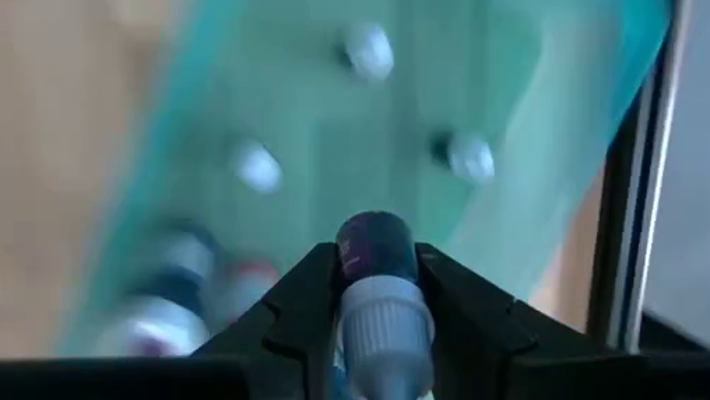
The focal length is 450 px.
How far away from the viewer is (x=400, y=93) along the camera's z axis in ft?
0.818

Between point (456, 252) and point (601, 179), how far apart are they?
10.5cm

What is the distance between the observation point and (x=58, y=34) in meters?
0.203

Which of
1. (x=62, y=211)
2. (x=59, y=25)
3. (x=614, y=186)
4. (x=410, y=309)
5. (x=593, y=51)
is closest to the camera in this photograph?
(x=410, y=309)

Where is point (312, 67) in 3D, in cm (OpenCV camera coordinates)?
(-2.2, -6.9, 23.5)

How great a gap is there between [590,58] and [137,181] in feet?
0.866

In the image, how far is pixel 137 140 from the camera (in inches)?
8.79

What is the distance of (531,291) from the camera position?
0.302 metres

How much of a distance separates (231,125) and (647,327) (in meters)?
0.325

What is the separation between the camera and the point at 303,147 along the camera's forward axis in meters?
0.244

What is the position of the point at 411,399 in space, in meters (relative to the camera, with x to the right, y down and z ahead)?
(0.009, 0.031, 0.073)

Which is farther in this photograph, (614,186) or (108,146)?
(614,186)

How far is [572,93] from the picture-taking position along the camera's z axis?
27.2 centimetres

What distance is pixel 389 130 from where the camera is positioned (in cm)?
25.3

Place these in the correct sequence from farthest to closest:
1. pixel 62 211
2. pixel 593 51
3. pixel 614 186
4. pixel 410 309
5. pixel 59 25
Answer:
pixel 614 186
pixel 593 51
pixel 62 211
pixel 59 25
pixel 410 309

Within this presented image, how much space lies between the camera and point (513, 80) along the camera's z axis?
0.263m

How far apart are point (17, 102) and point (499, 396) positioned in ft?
0.791

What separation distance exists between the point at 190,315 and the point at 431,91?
0.169 metres

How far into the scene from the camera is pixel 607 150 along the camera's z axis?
28.8 cm

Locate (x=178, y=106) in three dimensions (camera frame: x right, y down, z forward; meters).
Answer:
(-0.089, -0.047, 0.224)

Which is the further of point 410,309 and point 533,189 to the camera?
point 533,189

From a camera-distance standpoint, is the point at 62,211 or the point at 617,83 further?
the point at 617,83

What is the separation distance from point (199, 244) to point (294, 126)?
0.080 meters
